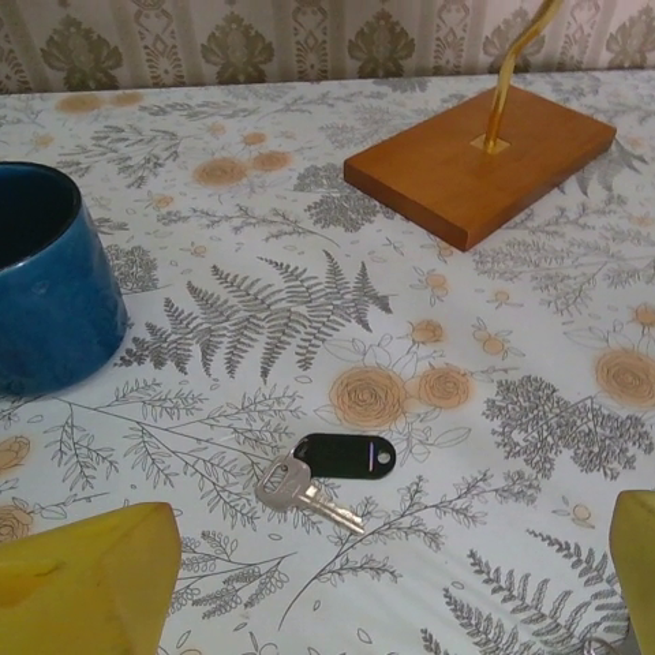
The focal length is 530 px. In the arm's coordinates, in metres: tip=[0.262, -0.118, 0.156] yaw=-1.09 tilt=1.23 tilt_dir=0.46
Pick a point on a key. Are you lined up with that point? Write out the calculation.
Key: pixel (295, 490)
Spot straight below the gripper: below the image
Offset right in the image: about -0.035 m
Offset up in the image: about 0.074 m
Image right, in the arm's axes = (cos(yaw), sin(yaw)) = (cos(-1.09), sin(-1.09)) = (0.462, -0.887)
Image up, in the arm's axes = (-sin(yaw), cos(yaw)) = (0.887, 0.462)
Move = offset right * image right + offset up * image up = -0.035 * (0.462, -0.887) + 0.074 * (0.887, 0.462) = (0.049, 0.065) m
Goal = tip + move = (0.262, -0.118) + (0.049, 0.065) = (0.311, -0.053) m
Distance to move = sqrt(0.049^2 + 0.065^2) = 0.081 m
Lined up (within 0.02 m)? 0.081 >= 0.02, so no
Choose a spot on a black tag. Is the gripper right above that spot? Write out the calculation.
Black tag: pixel (332, 456)
Spot straight below the gripper: below the image
Offset right in the image: about -0.019 m
Offset up in the image: about 0.092 m
Image right, in the arm's axes = (cos(yaw), sin(yaw)) = (cos(-1.09), sin(-1.09)) = (0.462, -0.887)
Image up, in the arm's axes = (-sin(yaw), cos(yaw)) = (0.887, 0.462)
Move = offset right * image right + offset up * image up = -0.019 * (0.462, -0.887) + 0.092 * (0.887, 0.462) = (0.073, 0.059) m
Goal = tip + move = (0.262, -0.118) + (0.073, 0.059) = (0.335, -0.059) m
Distance to move = sqrt(0.073^2 + 0.059^2) = 0.094 m
Lined up (within 0.02 m)? 0.094 >= 0.02, so no
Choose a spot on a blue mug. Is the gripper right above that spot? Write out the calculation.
Blue mug: pixel (34, 314)
Spot straight below the gripper: below the image
Offset right in the image: about -0.151 m
Offset up in the image: about 0.126 m
Image right, in the arm's axes = (cos(yaw), sin(yaw)) = (cos(-1.09), sin(-1.09)) = (0.462, -0.887)
Image up, in the arm's axes = (-sin(yaw), cos(yaw)) = (0.887, 0.462)
Move = offset right * image right + offset up * image up = -0.151 * (0.462, -0.887) + 0.126 * (0.887, 0.462) = (0.042, 0.192) m
Goal = tip + move = (0.262, -0.118) + (0.042, 0.192) = (0.304, 0.074) m
Distance to move = sqrt(0.042^2 + 0.192^2) = 0.197 m
Lined up (within 0.02 m)? 0.197 >= 0.02, so no
